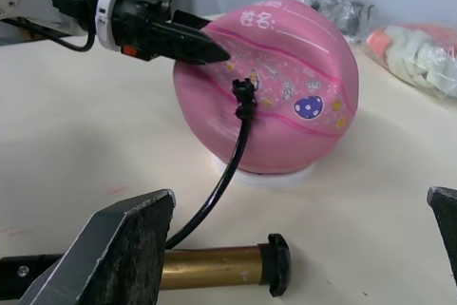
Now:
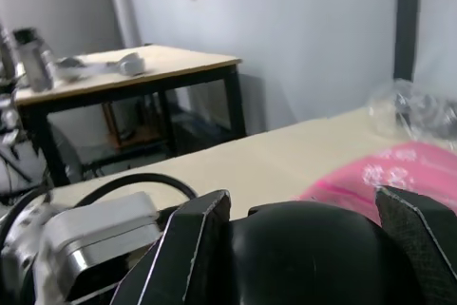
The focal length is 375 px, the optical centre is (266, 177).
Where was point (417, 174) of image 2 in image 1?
[277, 17]
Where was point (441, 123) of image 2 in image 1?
[342, 18]
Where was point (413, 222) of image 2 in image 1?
on the gripper
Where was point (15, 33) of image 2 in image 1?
out of view
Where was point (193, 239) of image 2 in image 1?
on the gripper
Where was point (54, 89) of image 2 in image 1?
out of view
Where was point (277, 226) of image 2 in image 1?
moved
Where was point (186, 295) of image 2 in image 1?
on the gripper
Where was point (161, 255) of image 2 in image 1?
on the gripper
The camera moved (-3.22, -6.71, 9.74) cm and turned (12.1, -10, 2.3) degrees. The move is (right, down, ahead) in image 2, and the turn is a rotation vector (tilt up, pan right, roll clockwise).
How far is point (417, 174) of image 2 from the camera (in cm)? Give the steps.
Same point in image 1: (277, 17)
Lens distortion: small
With the camera's turn undone = (277, 17) rotated by (-12.1, 10, -2.3) degrees = (336, 101)
Parallax in x = 336 - 417 = -81 px
Pixels from centre = 336 - 266 = 70 px
Depth = (focal length * move right - pixels from centre * move ahead) / parallax = (375 * (-3.22) - 70 * 9.74) / (-81) = (-1207.5 - 681.8) / (-81) = -1889.3 / (-81) = 23.3 cm
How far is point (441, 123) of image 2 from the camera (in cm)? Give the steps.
Same point in image 1: (342, 18)
Lens distortion: small
With the camera's turn undone = (342, 18) rotated by (-12.1, 10, -2.3) degrees = (401, 96)
Parallax in x = 401 - 441 = -40 px
Pixels from centre = 401 - 266 = 135 px
Depth = (focal length * move right - pixels from centre * move ahead) / parallax = (375 * (-3.22) - 135 * 9.74) / (-40) = (-1207.5 - 1314.9) / (-40) = -2522.4 / (-40) = 63.1 cm
